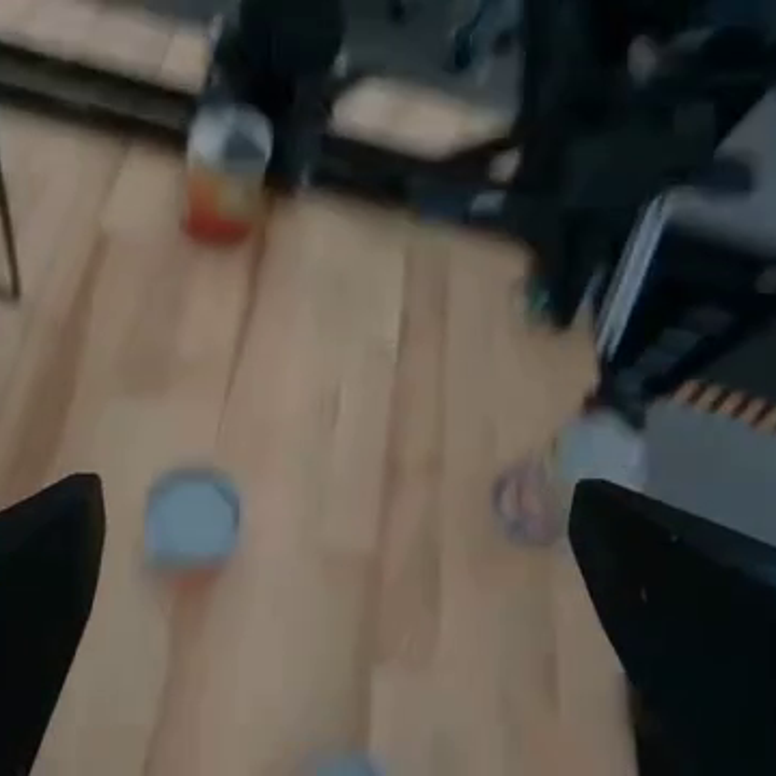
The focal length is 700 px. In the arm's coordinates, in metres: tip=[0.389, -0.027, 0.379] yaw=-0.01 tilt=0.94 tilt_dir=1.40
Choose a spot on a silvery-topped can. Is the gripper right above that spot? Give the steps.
Silvery-topped can: pixel (190, 520)
Spot straight below the gripper: (175, 762)
Error right in the picture ~ -0.005 m (measured parallel to the ground, though from here the point appears right of the landing spot)
Error up in the picture ~ 0.135 m
Picture right, in the arm's axes = (cos(yaw), sin(yaw)) = (cos(-0.01), sin(-0.01)) = (1.000, -0.010)
Picture up, in the arm's axes = (-sin(yaw), cos(yaw)) = (0.010, 1.000)
Move = error right * picture right + error up * picture up = -0.005 * (1.000, -0.010) + 0.135 * (0.010, 1.000) = (-0.004, 0.135) m
New position = tip + move = (0.389, -0.027) + (-0.004, 0.135) = (0.385, 0.108) m
Distance to move = sqrt((-0.004)**2 + 0.135**2) = 0.135 m
Lined up (within 0.02 m)? 0.135 >= 0.02, so no
